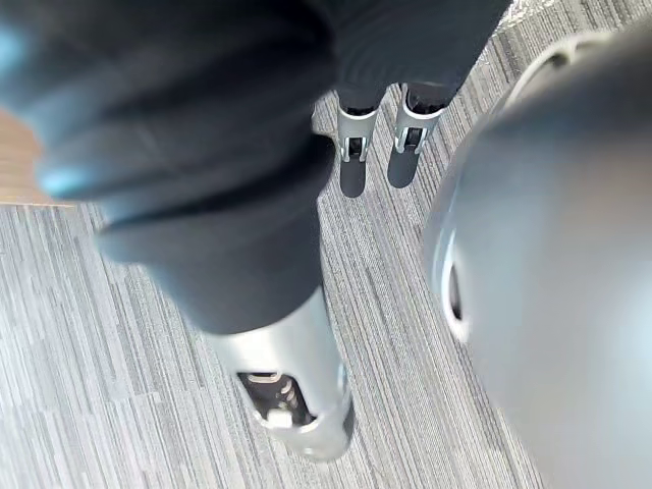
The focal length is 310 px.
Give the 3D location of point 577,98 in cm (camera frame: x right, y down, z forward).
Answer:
(9.2, -5.5, 10.8)

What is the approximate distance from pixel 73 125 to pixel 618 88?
5.90 inches

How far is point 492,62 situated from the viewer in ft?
1.663

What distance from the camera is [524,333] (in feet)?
0.377

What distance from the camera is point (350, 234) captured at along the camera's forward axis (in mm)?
657

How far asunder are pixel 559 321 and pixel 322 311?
0.310 ft

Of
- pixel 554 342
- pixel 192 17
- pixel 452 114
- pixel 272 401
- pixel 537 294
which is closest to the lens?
pixel 192 17

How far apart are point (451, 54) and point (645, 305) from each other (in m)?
0.085

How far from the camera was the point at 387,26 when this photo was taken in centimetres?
5.4

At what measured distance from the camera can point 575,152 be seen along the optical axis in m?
0.100

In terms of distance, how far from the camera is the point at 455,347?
0.577m

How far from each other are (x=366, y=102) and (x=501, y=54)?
1.702ft

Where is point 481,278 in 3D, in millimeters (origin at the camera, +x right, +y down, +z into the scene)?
(58, 8, 109)

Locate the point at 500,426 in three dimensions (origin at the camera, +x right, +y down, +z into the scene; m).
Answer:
(0.329, 0.308, 0.552)

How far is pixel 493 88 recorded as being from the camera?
50.9 centimetres

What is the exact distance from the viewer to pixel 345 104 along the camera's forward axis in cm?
14.5

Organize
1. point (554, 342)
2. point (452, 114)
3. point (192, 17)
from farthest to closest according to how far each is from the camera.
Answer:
point (452, 114), point (554, 342), point (192, 17)

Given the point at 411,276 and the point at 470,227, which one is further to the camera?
the point at 411,276

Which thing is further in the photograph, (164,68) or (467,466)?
(467,466)

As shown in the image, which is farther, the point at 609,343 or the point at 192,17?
the point at 609,343

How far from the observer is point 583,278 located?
3.78 inches

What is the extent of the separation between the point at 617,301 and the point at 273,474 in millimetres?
963

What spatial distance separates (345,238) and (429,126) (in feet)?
1.646
